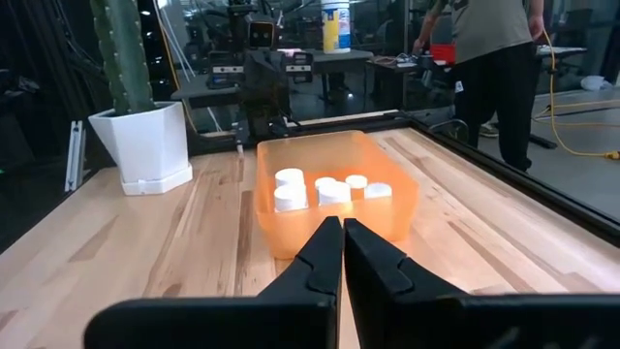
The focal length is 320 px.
For this image, determine the depth of the spot at (441, 193).
A: 39.5 inches B: 18.6 inches
B
How much is the distance from the spot at (604, 271) to the spot at (557, 37)?
A: 235.5 inches B: 167.3 inches
B
Work out how far the spot at (441, 193) is from the spot at (21, 256).
A: 15.9 inches B: 23.1 inches
B
Determine whether the spot at (30, 194) is positioned at a distance of less than 50 inches from the camera.
A: Yes B: No
A
Give an estimate of the distance between the spot at (30, 194) and the spot at (498, 271).
A: 31.3 inches B: 18.8 inches C: 51.9 inches D: 86.2 inches
A
